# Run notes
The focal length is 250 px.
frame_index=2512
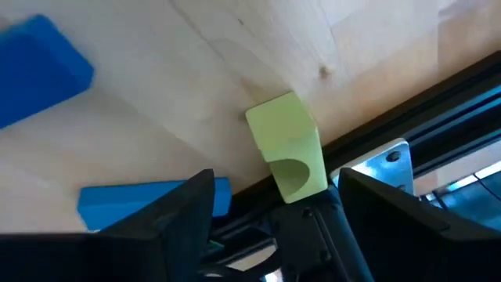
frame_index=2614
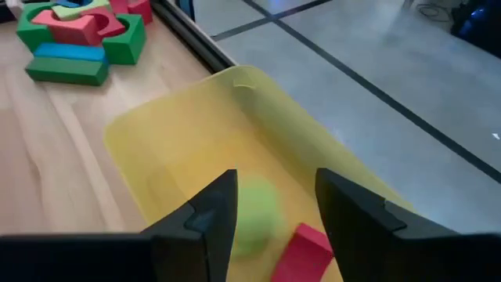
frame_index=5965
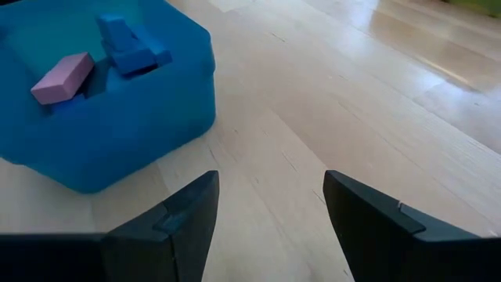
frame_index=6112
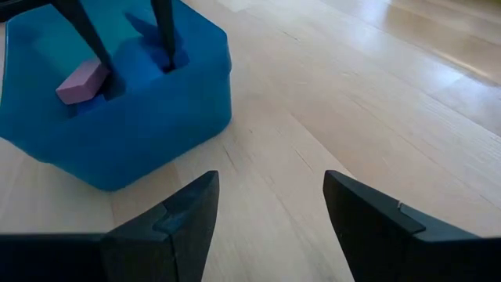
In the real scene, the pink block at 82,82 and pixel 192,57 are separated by 9.1 centimetres, point to point.
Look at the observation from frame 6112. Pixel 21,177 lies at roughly 19.7 centimetres from the camera.
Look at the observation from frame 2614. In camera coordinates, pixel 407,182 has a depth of 114.3 centimetres.
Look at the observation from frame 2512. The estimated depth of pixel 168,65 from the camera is 10.4 centimetres.
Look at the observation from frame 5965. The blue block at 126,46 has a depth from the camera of 21.4 centimetres.
